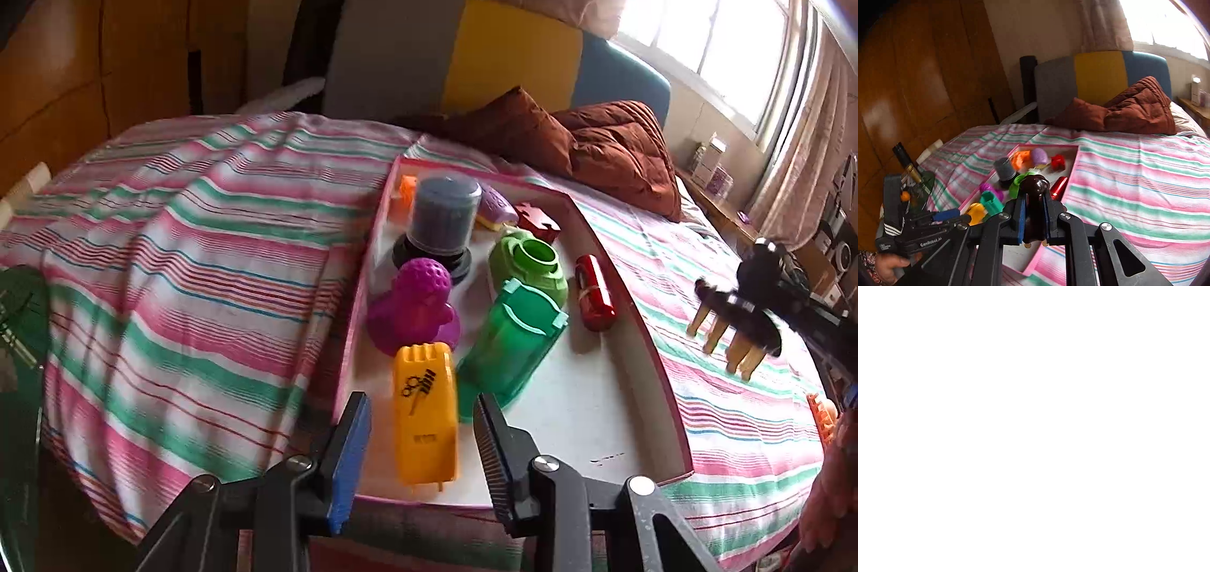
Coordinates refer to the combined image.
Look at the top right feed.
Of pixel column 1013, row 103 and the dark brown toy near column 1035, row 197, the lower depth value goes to the dark brown toy near column 1035, row 197.
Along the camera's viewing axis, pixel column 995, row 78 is 128.2 cm out.
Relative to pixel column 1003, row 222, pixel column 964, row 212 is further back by 16.9 cm.
